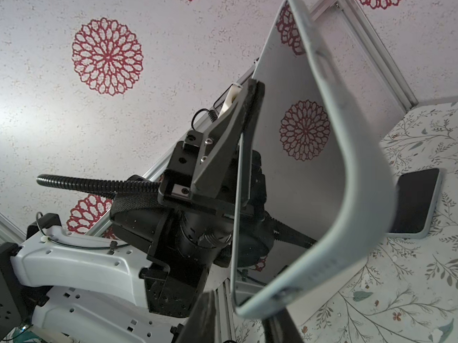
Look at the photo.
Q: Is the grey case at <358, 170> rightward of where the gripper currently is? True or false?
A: True.
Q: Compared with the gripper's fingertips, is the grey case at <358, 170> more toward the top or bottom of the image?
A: Top.
